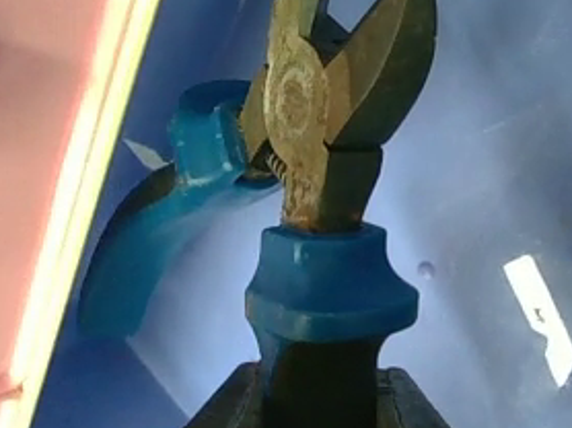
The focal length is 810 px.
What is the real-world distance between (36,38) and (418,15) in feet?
0.168

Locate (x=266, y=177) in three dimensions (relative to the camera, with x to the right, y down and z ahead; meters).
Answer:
(-0.003, -0.006, 0.134)

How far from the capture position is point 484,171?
0.169 metres

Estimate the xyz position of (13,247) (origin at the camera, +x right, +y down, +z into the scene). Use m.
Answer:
(-0.046, 0.006, 0.139)

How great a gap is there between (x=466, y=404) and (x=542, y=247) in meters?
0.045

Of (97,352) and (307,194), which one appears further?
(97,352)

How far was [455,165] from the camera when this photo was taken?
0.173m

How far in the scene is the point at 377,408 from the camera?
12.4cm

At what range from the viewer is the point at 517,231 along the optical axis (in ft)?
0.544

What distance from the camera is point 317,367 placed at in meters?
0.115

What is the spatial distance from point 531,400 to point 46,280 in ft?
0.341

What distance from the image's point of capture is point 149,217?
0.504 feet

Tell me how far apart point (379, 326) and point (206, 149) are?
0.041 metres

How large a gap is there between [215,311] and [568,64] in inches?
5.11

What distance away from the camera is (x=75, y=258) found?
0.147 m

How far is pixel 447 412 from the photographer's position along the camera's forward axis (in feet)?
0.620

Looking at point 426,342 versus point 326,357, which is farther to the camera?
point 426,342

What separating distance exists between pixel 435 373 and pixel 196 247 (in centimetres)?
8.4

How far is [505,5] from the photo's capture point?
0.158m

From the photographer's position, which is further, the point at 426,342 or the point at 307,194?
the point at 426,342

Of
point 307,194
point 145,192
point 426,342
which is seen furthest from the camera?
point 426,342

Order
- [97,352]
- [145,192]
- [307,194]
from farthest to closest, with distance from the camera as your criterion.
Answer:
1. [97,352]
2. [145,192]
3. [307,194]

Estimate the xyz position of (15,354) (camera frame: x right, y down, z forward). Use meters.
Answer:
(-0.053, 0.028, 0.161)
